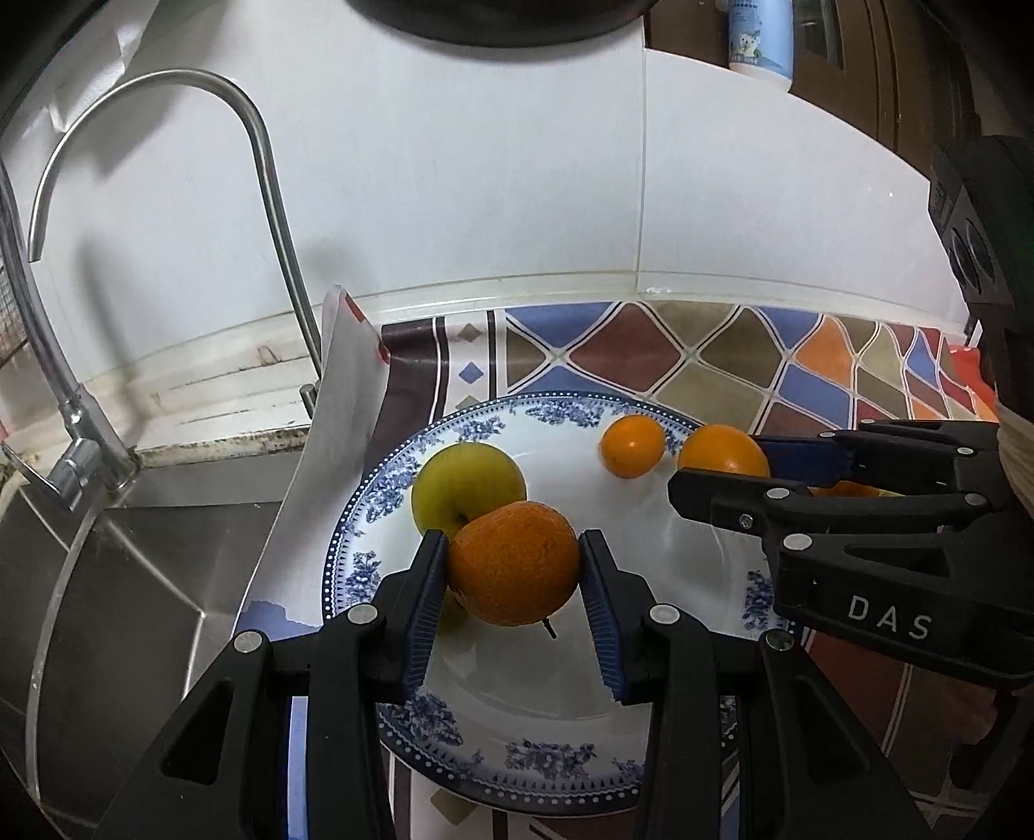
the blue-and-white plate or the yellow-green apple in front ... The blue-and-white plate.
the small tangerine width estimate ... 3.6 cm.
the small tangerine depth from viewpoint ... 19.1 cm.
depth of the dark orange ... 10.1 cm.
